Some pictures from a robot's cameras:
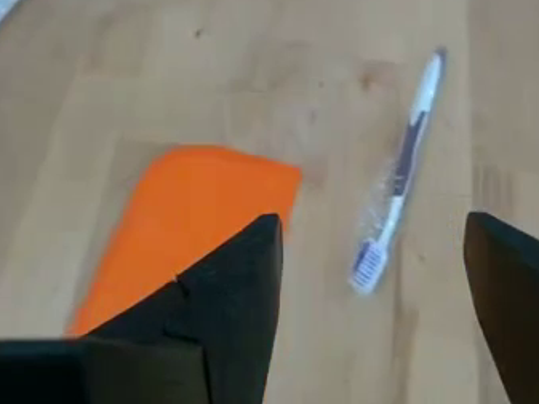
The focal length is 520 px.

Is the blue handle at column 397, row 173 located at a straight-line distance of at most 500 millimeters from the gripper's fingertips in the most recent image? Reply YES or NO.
YES

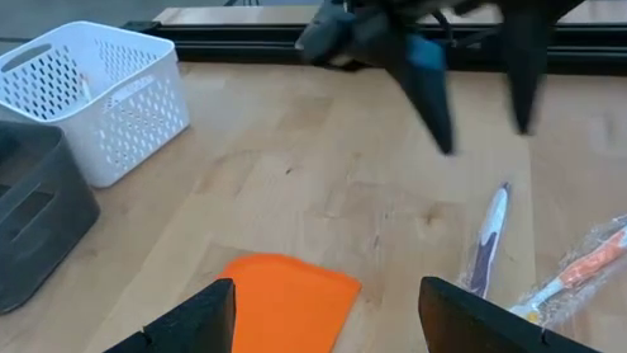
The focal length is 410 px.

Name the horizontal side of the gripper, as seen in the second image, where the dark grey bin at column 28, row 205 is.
left

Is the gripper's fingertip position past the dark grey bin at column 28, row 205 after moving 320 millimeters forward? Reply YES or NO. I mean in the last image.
YES

